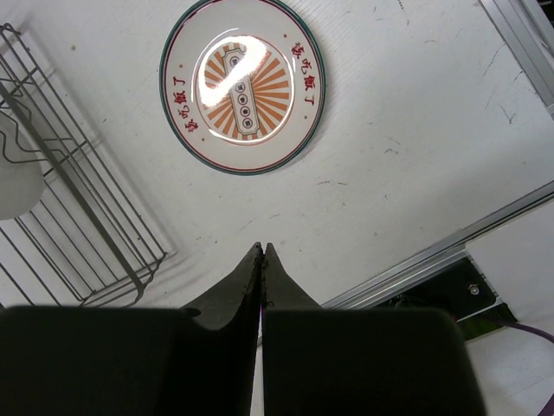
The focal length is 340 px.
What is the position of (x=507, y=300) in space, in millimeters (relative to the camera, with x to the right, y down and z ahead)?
(284, 107, 413)

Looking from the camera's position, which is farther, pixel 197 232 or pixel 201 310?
pixel 197 232

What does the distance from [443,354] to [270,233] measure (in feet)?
1.43

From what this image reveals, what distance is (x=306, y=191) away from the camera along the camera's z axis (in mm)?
433

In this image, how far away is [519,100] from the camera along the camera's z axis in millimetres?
344

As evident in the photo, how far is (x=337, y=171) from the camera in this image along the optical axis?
16.32 inches

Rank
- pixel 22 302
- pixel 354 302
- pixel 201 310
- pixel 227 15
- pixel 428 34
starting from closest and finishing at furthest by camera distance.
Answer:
1. pixel 201 310
2. pixel 428 34
3. pixel 227 15
4. pixel 354 302
5. pixel 22 302

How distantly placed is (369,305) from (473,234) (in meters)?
0.16

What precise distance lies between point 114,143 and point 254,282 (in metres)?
0.45

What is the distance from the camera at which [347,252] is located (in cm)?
44.8

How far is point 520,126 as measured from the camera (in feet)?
1.16

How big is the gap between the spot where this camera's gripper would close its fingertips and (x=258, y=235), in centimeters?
32.2

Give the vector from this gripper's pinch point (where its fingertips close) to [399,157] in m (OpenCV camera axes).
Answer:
(0.148, -0.081, 0.242)

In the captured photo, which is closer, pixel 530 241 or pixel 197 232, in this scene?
pixel 530 241

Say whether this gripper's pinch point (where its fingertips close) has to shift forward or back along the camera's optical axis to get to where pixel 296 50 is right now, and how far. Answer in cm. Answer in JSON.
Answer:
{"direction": "forward", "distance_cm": 22.0}

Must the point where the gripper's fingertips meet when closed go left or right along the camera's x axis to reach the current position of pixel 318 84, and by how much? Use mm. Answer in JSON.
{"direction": "right", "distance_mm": 51}

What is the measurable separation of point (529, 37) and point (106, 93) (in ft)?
1.61

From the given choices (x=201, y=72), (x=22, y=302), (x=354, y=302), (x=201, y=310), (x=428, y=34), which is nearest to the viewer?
(x=201, y=310)

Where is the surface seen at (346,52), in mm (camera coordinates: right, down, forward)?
(76, -175, 368)

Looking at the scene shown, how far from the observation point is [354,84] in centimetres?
37.7

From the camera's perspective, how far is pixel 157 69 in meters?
0.42

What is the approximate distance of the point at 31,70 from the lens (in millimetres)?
466

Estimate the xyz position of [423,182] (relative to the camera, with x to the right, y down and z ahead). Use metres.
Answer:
(0.171, -0.036, 0.395)

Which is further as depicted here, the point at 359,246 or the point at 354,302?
the point at 354,302

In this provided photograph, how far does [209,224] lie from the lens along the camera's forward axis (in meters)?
0.48

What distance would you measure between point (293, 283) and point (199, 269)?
43.9 cm

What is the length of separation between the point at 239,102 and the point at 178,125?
0.272 ft
